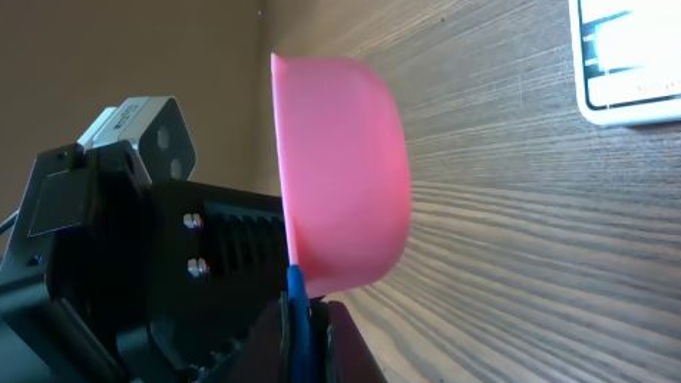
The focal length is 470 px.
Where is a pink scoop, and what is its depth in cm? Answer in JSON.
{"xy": [343, 158], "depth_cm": 11.2}
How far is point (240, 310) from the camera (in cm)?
13.6
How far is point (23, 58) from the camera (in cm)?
75.8
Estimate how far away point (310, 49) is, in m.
0.61
